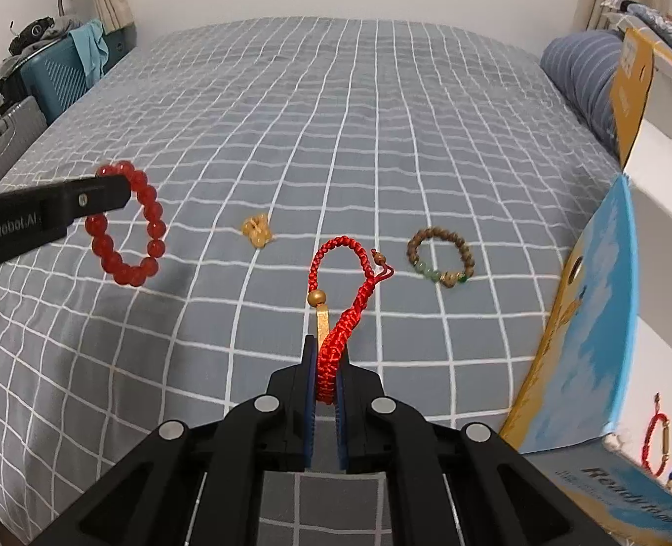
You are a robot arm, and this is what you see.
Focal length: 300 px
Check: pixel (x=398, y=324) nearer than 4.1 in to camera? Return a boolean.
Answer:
False
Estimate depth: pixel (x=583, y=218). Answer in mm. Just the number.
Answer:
296
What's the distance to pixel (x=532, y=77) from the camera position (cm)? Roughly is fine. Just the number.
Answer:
60
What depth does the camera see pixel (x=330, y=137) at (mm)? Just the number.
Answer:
366
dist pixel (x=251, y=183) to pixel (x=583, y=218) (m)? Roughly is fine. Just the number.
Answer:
0.42
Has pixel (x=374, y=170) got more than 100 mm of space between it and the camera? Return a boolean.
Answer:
True
